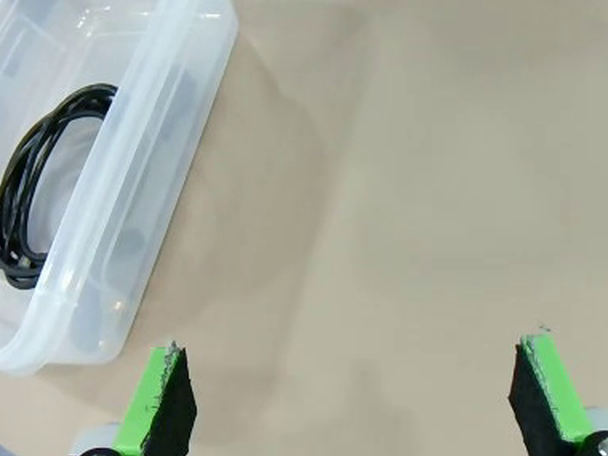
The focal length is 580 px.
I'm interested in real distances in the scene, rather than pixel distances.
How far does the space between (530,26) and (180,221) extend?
0.293 meters

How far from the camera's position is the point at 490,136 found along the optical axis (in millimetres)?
367

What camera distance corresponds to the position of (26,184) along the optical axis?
0.419 m

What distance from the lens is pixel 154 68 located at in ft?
1.077

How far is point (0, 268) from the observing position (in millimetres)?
388

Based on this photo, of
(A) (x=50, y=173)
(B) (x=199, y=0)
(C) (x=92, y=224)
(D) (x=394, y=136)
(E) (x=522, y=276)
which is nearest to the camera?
(C) (x=92, y=224)

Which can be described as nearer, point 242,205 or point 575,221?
point 575,221

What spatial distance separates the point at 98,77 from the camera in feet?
1.556

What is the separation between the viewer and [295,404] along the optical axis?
345 millimetres

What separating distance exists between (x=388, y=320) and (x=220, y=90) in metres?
0.222

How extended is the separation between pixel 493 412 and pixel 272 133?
0.791 ft

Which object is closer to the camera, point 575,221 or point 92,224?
point 92,224

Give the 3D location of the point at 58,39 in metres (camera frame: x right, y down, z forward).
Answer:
(-0.227, -0.169, 0.479)

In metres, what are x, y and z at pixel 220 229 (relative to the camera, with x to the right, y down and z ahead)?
(-0.058, 0.001, 0.400)

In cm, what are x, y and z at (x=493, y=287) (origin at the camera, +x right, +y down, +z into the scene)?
(11.3, 3.6, 33.5)

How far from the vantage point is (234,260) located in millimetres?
389

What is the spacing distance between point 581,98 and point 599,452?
326 millimetres

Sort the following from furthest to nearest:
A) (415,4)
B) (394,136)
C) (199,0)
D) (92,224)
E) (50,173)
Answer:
(50,173)
(415,4)
(394,136)
(199,0)
(92,224)

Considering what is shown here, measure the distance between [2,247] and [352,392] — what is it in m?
0.280

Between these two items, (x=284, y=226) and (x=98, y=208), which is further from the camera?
(x=284, y=226)

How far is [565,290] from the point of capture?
0.321m

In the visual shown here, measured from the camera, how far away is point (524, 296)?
12.90 inches

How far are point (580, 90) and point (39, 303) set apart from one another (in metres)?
0.363
